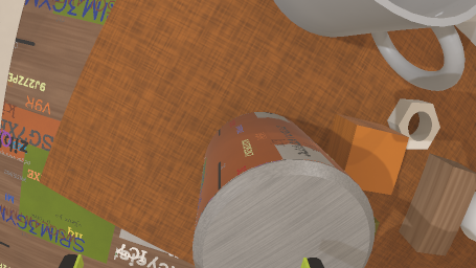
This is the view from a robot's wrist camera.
Prompt: What is the depth value of the nut at column 424, row 127? Give it in m.
Response: 0.199

Prompt: Quick sanity check: is the surface at column 206, row 15 closer than 0.26 m to the end effector tips? Reply YES or NO.
Response: YES

Prompt: Please estimate the fingertips' distance from the block at column 438, row 205. Give it in m.
Response: 0.193

Prompt: How much reach is still needed along the approach axis to get level with the cube at column 367, row 152? Give it in m.
Response: 0.085

Prompt: Okay so which is closer to the fingers, the surface at column 471, row 42 or the can at column 275, row 218?
Response: can at column 275, row 218

